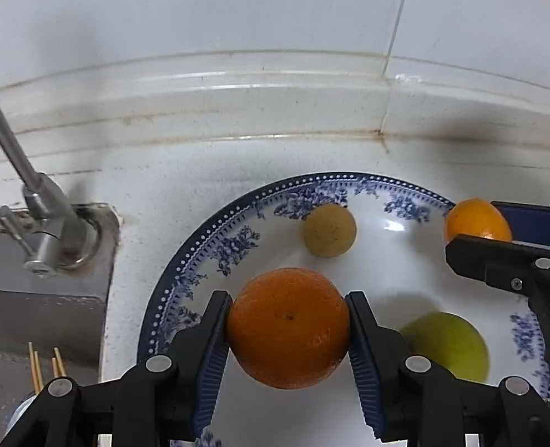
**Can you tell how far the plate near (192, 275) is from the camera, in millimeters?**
Looks like 163mm.

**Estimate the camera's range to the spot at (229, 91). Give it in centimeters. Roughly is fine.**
About 21cm.

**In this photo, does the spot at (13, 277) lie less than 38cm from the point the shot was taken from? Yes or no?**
yes

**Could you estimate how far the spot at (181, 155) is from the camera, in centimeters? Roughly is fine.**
Around 23cm.

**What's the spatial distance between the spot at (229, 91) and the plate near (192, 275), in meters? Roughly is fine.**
My estimate is 0.12m.

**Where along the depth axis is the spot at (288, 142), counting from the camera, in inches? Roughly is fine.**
I'd say 9in.

